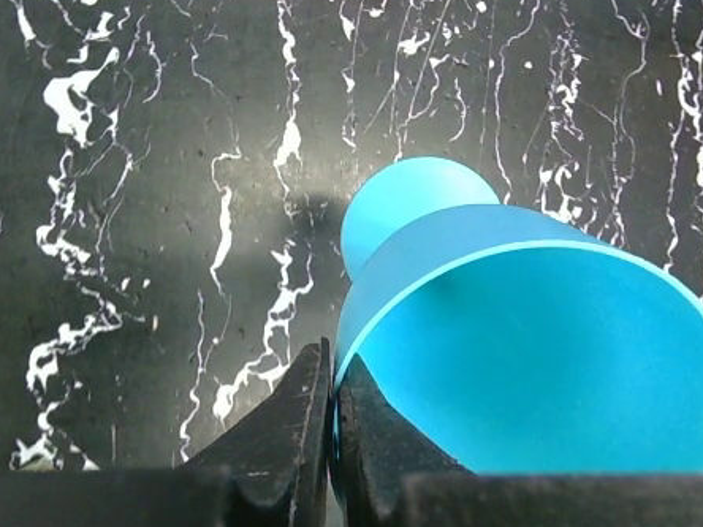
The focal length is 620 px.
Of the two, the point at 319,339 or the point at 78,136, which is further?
the point at 319,339

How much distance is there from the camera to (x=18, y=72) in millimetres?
340

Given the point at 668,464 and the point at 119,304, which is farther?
the point at 119,304

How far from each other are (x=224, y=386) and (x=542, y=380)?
24.1 cm

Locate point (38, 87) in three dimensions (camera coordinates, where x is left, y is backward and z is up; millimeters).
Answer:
(174, -343, 97)

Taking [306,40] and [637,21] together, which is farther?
[637,21]

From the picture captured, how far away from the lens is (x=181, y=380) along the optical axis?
370 millimetres

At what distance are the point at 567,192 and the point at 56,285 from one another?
1.082 feet

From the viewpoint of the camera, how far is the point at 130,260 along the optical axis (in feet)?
1.18

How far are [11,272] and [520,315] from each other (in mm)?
286

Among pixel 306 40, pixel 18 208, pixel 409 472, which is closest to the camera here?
pixel 409 472

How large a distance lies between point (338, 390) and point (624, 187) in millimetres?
379

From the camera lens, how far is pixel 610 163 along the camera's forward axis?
0.43 m

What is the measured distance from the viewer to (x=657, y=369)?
145 mm

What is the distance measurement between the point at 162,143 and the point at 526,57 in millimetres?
240

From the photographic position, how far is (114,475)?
0.109ft

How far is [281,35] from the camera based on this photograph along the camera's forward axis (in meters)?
0.37

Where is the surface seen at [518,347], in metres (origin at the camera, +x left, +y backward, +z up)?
(-0.051, -0.191, -0.026)

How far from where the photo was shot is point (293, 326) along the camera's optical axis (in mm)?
385

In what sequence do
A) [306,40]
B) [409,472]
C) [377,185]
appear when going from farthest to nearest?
[306,40] > [377,185] > [409,472]

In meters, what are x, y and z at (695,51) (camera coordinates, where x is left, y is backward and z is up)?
(-0.244, -0.445, 0.150)

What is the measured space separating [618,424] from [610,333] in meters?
0.02

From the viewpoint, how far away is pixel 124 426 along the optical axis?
1.190 ft
